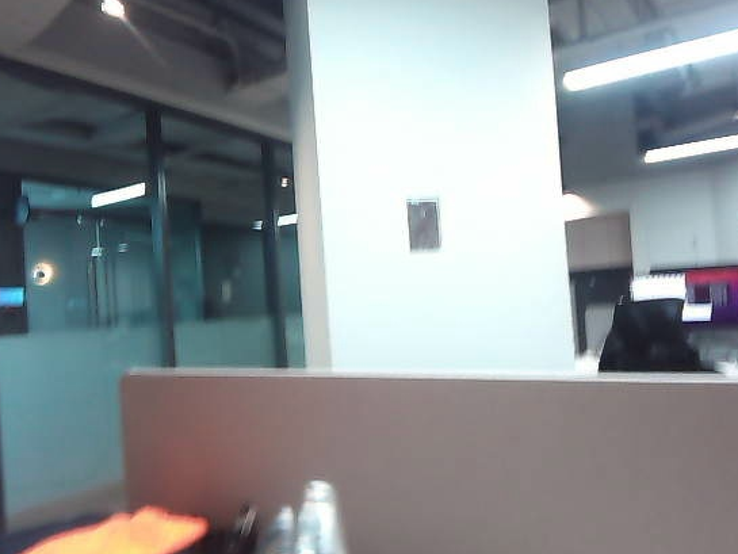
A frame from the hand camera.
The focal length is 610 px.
**Question:** Which is the more distant of the spot at (489, 98) and the orange cloth near (96, 546)? Tell me briefly.
**Answer:** The spot at (489, 98).

**Question:** how far past the beige partition near (455, 473) is the spot at (75, 165), depth-wise
Tell me briefly.
**Answer:** The spot at (75, 165) sits 274.4 centimeters further back.

**Question:** which of the spot at (605, 477) and the spot at (582, 8) does the camera see from farther away
Tell me briefly.
**Answer:** Probably the spot at (582, 8).

**Question:** please estimate depth for the spot at (146, 413)
Tell me briefly.
**Answer:** Its depth is about 108.9 centimeters.

**Question:** How far from the spot at (582, 8) is the orange cloth near (96, 546)? Tell me briefly.
**Answer:** It's about 330.4 centimeters.

